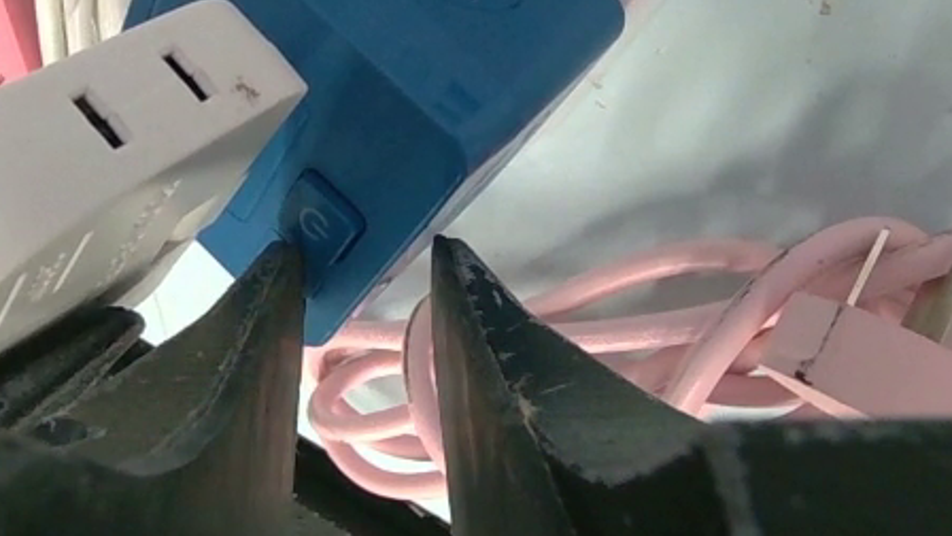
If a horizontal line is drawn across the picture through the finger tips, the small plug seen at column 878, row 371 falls below it.
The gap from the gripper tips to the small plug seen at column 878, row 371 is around 82 mm.
